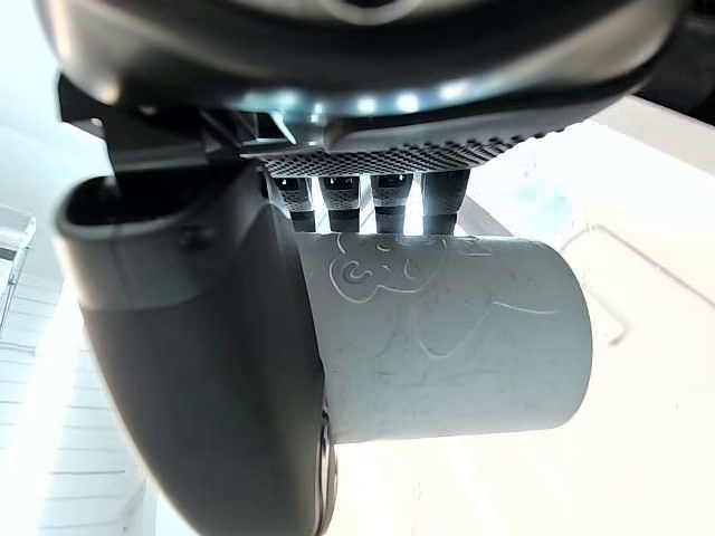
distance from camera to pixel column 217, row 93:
4.7 centimeters
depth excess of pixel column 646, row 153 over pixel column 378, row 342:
32.9 centimeters
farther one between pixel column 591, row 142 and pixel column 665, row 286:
pixel column 665, row 286
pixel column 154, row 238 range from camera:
4.3 centimeters
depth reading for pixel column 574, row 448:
80.4 centimeters
